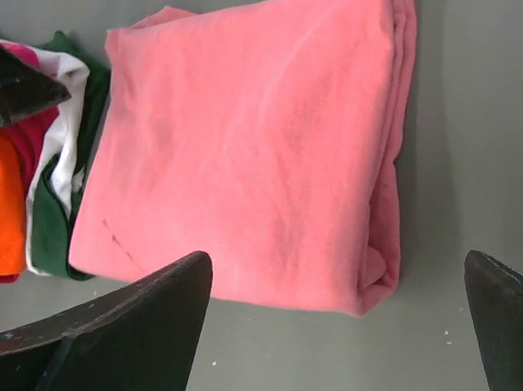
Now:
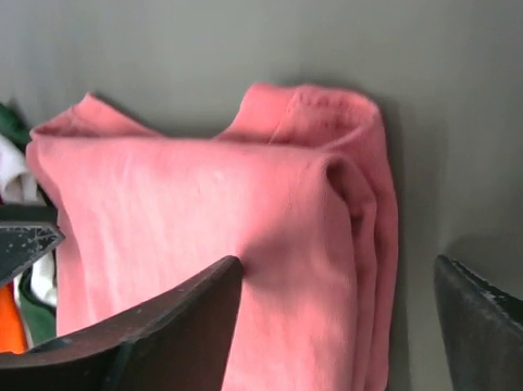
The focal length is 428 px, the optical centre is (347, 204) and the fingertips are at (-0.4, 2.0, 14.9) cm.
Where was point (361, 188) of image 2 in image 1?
[399, 1]
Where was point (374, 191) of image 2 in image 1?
[405, 10]
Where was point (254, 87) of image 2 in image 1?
out of view
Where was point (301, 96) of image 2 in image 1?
out of view
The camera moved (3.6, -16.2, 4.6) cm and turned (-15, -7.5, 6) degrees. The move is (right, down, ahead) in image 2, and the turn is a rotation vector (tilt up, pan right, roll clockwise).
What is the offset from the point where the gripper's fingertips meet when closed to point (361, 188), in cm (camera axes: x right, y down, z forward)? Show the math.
Match in image 1: (399, 1)
Lens distortion: small
Corrected for the turn = (399, 1) rotated by (15, 7.5, -6) degrees = (440, -177)
Shift in y = -177 − 188 = -365 px
Pixels from centre = -177 − 204 = -381 px
Depth = (focal length × move down − pixels from centre × move ahead) / shift = (428 × (-16.2) − (-381) × 4.6) / (-365) = (-6933.6 − (-1752.6)) / (-365) = -5181 / (-365) = 14.2 cm
Right of the camera = (x − centre x) × depth / focal length = (361 − 347) × 14.2 / 428 = 0.5 cm
Down from the camera = (y − centre y) × depth / focal length = (188 − 204) × 14.2 / 428 = -0.5 cm
From the fingertips = (right, down, depth) − fingertips = (0.5, -0.5, 14.2) − (-0.4, 2.0, 14.9) = (0.9, -2.5, -0.7) cm
Would the fingertips close on that exact spot? no
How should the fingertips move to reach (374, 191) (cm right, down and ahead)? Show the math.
Match in image 1: (405, 10)
Lens distortion: small
Corrected for the turn = (405, 10) rotated by (15, 7.5, -6) degrees = (448, -165)
Shift in y = -165 − 191 = -356 px
Pixels from centre = -165 − 204 = -369 px
Depth = (focal length × move down − pixels from centre × move ahead) / shift = (428 × (-16.2) − (-369) × 4.6) / (-356) = (-6933.6 − (-1697.4)) / (-356) = -5236.2 / (-356) = 14.7 cm
Right of the camera = (x − centre x) × depth / focal length = (374 − 347) × 14.7 / 428 = 0.9 cm
Down from the camera = (y − centre y) × depth / focal length = (191 − 204) × 14.7 / 428 = -0.4 cm
From the fingertips = (right, down, depth) − fingertips = (0.9, -0.4, 14.7) − (-0.4, 2.0, 14.9) = (1.3, -2.4, -0.2) cm
Would the fingertips close on that exact spot? no
